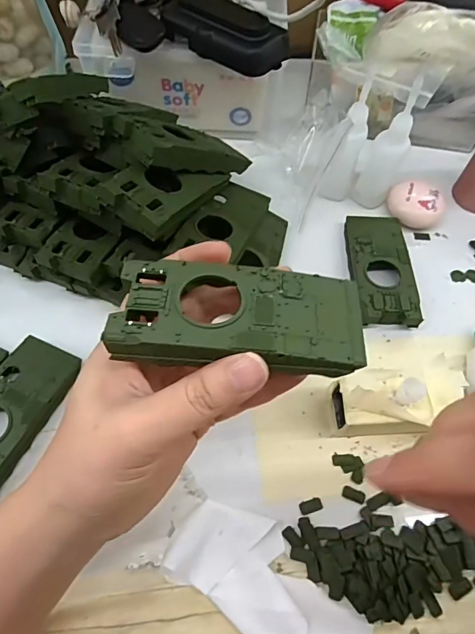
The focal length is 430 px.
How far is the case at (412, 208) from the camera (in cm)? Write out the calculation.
Opposite edges: (386, 206), (445, 206)
Actual size ≈ 5.2 cm
Apparent size = 445 − 386 = 59 px
Depth = focal length × actual size / apparent size = 430 × 5.2 / 59 = 37.9 cm
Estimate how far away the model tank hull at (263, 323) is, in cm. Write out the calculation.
Opposite edges: (108, 316), (364, 337)
Actual size ≈ 10.9 cm
Apparent size = √((364 − 108)² + (337 − 316)²) = 257 px
Depth = focal length × actual size / apparent size = 430 × 10.9 / 257 = 18.2 cm
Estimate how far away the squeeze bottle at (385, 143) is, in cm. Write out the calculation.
Opposite edges: (422, 74), (363, 207)
Actual size ≈ 11.9 cm
Apparent size = √((422 − 363)² + (207 − 74)²) = 145 px
Depth = focal length × actual size / apparent size = 430 × 11.9 / 145 = 35.3 cm
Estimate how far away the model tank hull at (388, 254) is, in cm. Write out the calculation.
Opposite edges: (368, 216), (393, 325)
Actual size ≈ 8.9 cm
Apparent size = √((393 − 368)² + (325 − 216)²) = 112 px
Depth = focal length × actual size / apparent size = 430 × 8.9 / 112 = 34.2 cm
